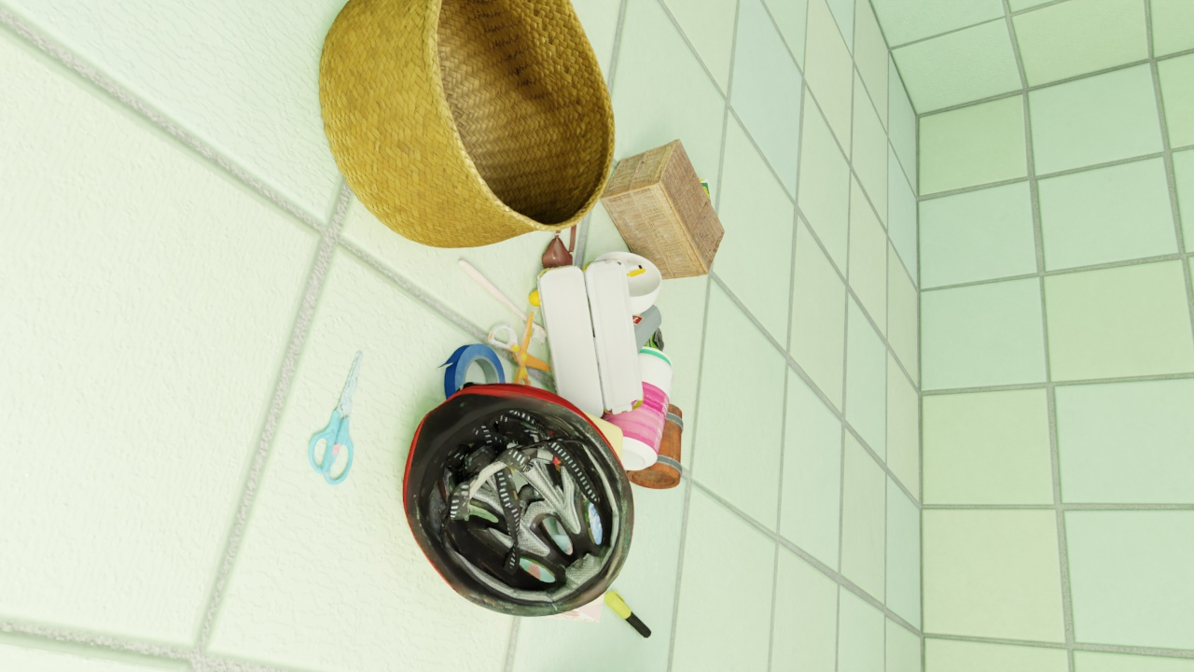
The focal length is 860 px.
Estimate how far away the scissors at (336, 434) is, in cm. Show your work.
Opposite edges: (356, 353), (345, 479)
True span parallel to the image plane ≈ 12.3 cm
Span in pixels = sqrt((356 - 345)^2 + (479 - 353)^2) = 126 px
Distance = focal length * true span / span in pixels = 860 * 12.3 / 126 = 84.0 cm
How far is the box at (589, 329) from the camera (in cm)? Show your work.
Opposite edges: (577, 267), (599, 417)
True span parallel to the image plane ≈ 20.0 cm
Span in pixels = sqrt((599 - 577)^2 + (417 - 267)^2) = 152 px
Distance = focal length * true span / span in pixels = 860 * 20.0 / 152 = 113.2 cm
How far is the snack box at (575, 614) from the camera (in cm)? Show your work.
Opposite edges: (524, 567), (604, 601)
True span parallel to the image plane ≈ 10.4 cm
Span in pixels = sqrt((604 - 524)^2 + (601 - 567)^2) = 87 px
Distance = focal length * true span / span in pixels = 860 * 10.4 / 87 = 102.8 cm
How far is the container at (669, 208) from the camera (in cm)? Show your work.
Opposite edges: (632, 155), (695, 277)
True span parallel to the image plane ≈ 21.4 cm
Span in pixels = sqrt((695 - 632)^2 + (277 - 155)^2) = 137 px
Distance = focal length * true span / span in pixels = 860 * 21.4 / 137 = 134.3 cm
